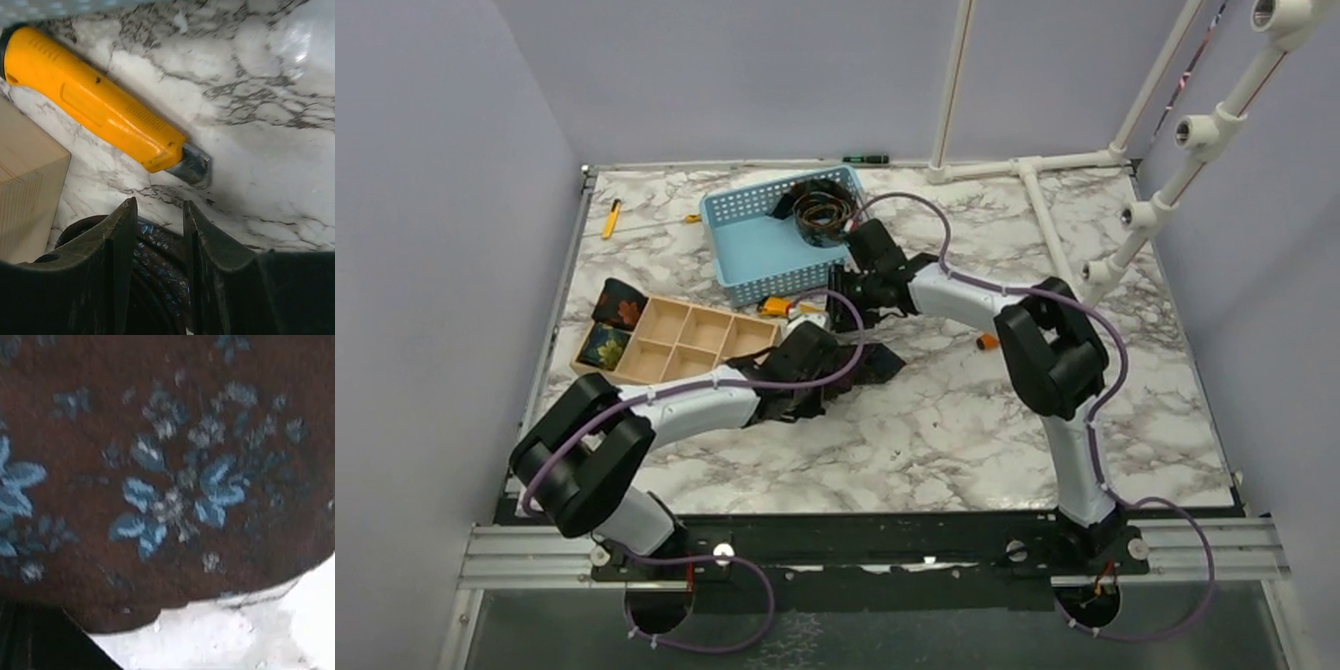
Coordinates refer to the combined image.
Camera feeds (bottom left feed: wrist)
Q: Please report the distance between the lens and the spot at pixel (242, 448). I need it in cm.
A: 9
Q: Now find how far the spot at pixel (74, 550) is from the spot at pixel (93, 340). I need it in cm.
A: 3
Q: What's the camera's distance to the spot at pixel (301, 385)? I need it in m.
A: 0.09
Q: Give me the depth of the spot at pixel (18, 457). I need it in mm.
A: 84
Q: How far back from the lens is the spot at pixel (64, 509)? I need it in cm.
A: 9
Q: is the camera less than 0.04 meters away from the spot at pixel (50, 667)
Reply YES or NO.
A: NO.
